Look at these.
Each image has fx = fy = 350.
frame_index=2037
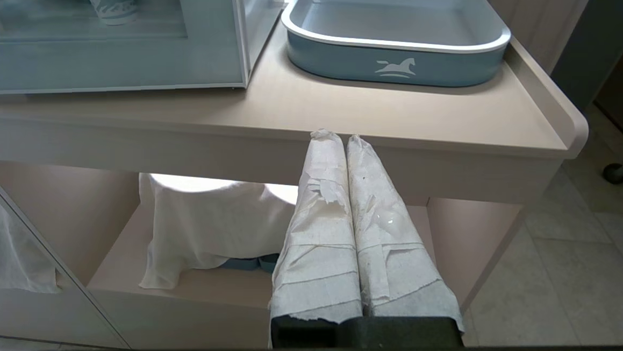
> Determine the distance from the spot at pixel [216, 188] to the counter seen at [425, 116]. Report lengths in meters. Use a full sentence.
As the crow flies, the spot at pixel [216, 188] to the counter seen at [425, 116] is 0.424 meters.
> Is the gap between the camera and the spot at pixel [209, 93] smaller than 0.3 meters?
no
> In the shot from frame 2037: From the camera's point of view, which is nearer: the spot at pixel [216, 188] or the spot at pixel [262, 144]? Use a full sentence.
Weighing the spot at pixel [216, 188] against the spot at pixel [262, 144] for camera distance, the nearer is the spot at pixel [262, 144].
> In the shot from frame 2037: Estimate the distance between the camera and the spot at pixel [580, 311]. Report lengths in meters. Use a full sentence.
The spot at pixel [580, 311] sits 1.198 meters from the camera.
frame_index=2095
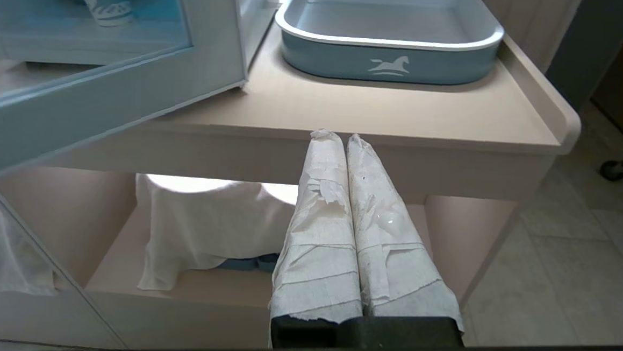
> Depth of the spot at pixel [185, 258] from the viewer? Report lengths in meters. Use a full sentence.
The distance between the lens and the spot at pixel [185, 258] is 0.786 meters.
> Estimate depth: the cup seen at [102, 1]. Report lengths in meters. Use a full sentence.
The cup seen at [102, 1] appears at a camera distance of 0.476 meters.
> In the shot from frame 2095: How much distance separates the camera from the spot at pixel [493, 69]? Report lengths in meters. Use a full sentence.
The estimated depth of the spot at pixel [493, 69] from the camera is 0.531 meters.
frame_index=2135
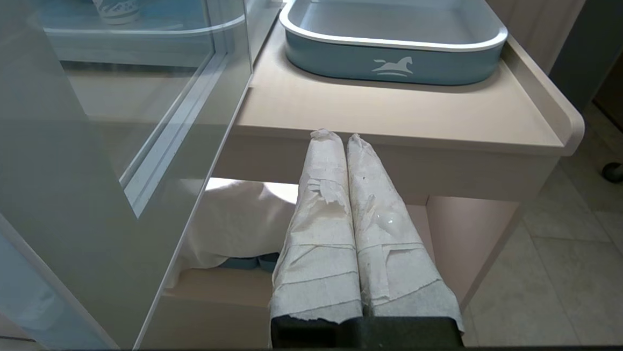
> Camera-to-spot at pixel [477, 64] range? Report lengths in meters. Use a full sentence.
The spot at pixel [477, 64] is at a depth of 0.482 meters.
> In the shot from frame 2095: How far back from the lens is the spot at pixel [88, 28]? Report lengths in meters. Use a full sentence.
In camera coordinates, the spot at pixel [88, 28] has a depth of 0.501 meters.
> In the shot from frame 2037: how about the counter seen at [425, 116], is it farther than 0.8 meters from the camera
no
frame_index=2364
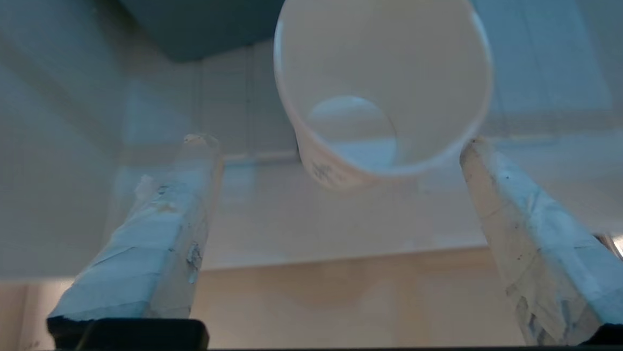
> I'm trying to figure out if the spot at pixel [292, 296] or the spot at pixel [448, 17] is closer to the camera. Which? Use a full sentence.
Checking the spot at pixel [292, 296] against the spot at pixel [448, 17], the one with less depth is the spot at pixel [448, 17].
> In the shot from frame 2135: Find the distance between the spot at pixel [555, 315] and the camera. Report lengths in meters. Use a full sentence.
The scene depth at the spot at pixel [555, 315] is 1.185 meters.
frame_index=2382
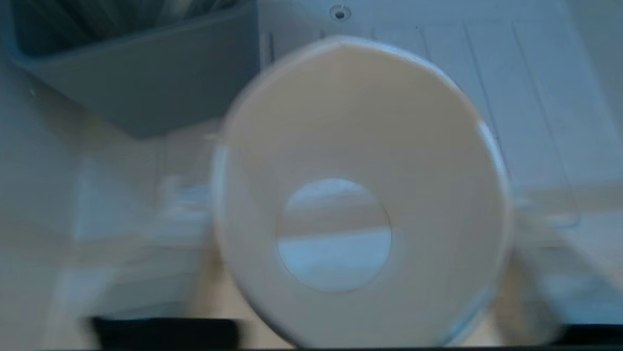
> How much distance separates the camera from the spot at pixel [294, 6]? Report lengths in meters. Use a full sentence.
In camera coordinates, the spot at pixel [294, 6] has a depth of 0.202 meters.
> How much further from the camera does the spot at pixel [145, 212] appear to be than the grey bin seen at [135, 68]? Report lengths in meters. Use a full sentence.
Seen from the camera, the spot at pixel [145, 212] lies further off than the grey bin seen at [135, 68] by about 0.041 meters.
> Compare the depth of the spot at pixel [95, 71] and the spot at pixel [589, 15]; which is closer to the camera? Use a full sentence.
In the depth comparison of the spot at pixel [95, 71] and the spot at pixel [589, 15], the closer one is the spot at pixel [95, 71].
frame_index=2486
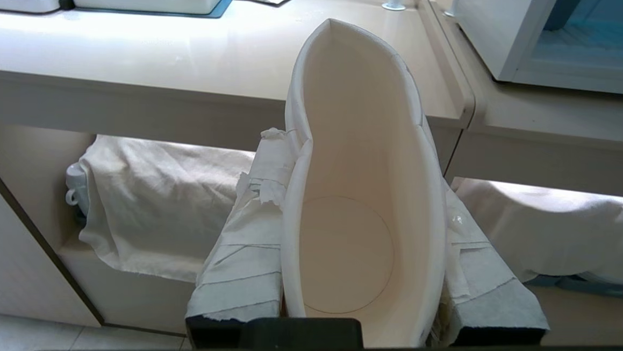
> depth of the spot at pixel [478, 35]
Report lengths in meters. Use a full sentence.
The spot at pixel [478, 35] appears at a camera distance of 0.609 meters.
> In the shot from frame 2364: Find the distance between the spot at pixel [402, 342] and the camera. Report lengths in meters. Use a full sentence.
The spot at pixel [402, 342] appears at a camera distance of 0.220 meters.
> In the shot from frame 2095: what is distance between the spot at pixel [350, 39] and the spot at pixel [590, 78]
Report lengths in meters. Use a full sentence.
The spot at pixel [350, 39] and the spot at pixel [590, 78] sit about 1.974 meters from each other.
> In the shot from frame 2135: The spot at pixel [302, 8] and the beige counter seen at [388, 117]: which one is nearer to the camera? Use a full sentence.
Of the beige counter seen at [388, 117] and the spot at pixel [302, 8], the one nearer the lens is the beige counter seen at [388, 117].
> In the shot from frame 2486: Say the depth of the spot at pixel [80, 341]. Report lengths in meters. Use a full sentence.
Measured from the camera, the spot at pixel [80, 341] is 1.072 meters away.
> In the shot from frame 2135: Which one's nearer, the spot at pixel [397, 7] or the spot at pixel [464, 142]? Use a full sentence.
Between the spot at pixel [397, 7] and the spot at pixel [464, 142], the one that comes first in depth is the spot at pixel [464, 142].
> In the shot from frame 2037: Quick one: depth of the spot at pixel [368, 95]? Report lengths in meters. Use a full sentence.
Measured from the camera, the spot at pixel [368, 95] is 0.475 meters away.
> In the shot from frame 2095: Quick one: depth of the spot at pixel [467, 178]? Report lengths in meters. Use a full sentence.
The spot at pixel [467, 178] appears at a camera distance of 0.457 meters.
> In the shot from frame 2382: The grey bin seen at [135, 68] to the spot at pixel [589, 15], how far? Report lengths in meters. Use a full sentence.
The estimated distance from the spot at pixel [589, 15] to the grey bin seen at [135, 68] is 0.239 meters.
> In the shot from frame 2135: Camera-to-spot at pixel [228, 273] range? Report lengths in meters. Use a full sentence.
The range from the camera to the spot at pixel [228, 273] is 0.820 meters.
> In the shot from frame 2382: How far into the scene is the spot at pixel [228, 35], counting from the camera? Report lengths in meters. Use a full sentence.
The picture puts the spot at pixel [228, 35] at a depth of 0.124 meters.
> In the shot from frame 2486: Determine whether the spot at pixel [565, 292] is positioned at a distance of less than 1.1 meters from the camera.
yes
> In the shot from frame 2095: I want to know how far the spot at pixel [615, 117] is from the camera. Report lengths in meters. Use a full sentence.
The depth of the spot at pixel [615, 117] is 1.929 meters.
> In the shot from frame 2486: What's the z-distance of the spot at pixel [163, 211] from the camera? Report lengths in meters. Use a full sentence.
Relative to the camera, the spot at pixel [163, 211] sits at a depth of 0.823 meters.
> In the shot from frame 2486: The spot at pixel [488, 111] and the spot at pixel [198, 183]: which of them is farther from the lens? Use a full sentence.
Of the spot at pixel [488, 111] and the spot at pixel [198, 183], the one with the larger depth is the spot at pixel [198, 183].
